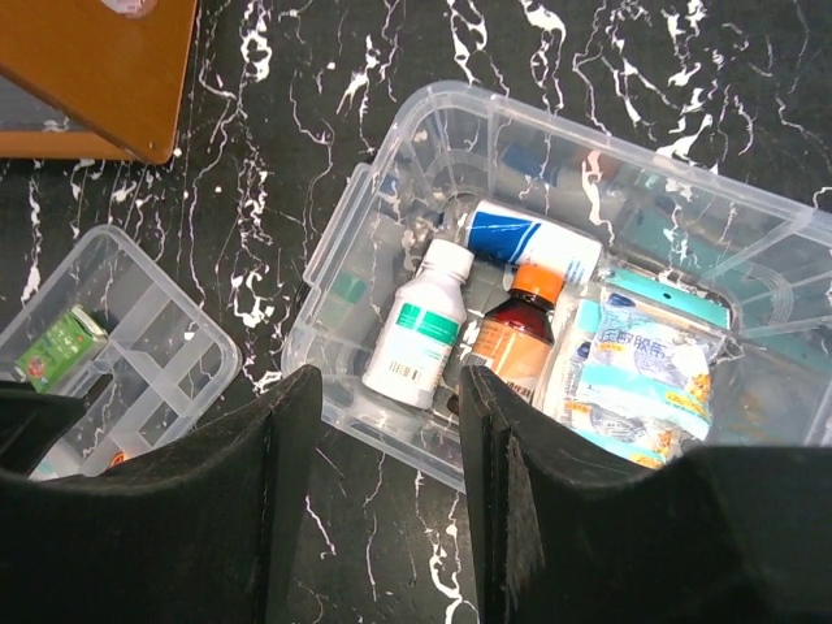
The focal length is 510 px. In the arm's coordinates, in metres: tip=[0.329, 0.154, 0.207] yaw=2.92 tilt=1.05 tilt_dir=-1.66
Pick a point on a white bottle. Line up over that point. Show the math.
White bottle: at (417, 338)
Going straight down, the gripper lands at: (457, 387)
Error right in the image ≈ -0.017 m
Error up in the image ≈ 0.027 m
Image right, in the arm's axes = (cos(yaw), sin(yaw)) = (cos(2.92), sin(2.92)) = (-0.976, 0.220)
Image up, in the arm's axes = (-sin(yaw), cos(yaw)) = (-0.220, -0.976)
Move = error right × image right + error up × image up = -0.017 × (-0.976, 0.220) + 0.027 × (-0.220, -0.976) = (0.011, -0.030) m
Target = tip + move = (0.329, 0.154) + (0.011, -0.030) = (0.340, 0.124) m
Length of the move = √(0.011² + (-0.030)²) = 0.032 m
Lined up to begin with (within 0.02 m)? 0.032 ≥ 0.02, so no
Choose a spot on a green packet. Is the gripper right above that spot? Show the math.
Green packet: at (73, 341)
Going straight down, the gripper lands at: (457, 387)
Error right in the image ≈ -0.270 m
Error up in the image ≈ 0.032 m
Image right, in the arm's axes = (cos(yaw), sin(yaw)) = (cos(2.92), sin(2.92)) = (-0.976, 0.220)
Image up, in the arm's axes = (-sin(yaw), cos(yaw)) = (-0.220, -0.976)
Move = error right × image right + error up × image up = -0.270 × (-0.976, 0.220) + 0.032 × (-0.220, -0.976) = (0.256, -0.091) m
Target = tip + move = (0.329, 0.154) + (0.256, -0.091) = (0.585, 0.063) m
Length of the move = √(0.256² + (-0.091)²) = 0.272 m
Lined up (within 0.02 m)? 0.272 ≥ 0.02, so no
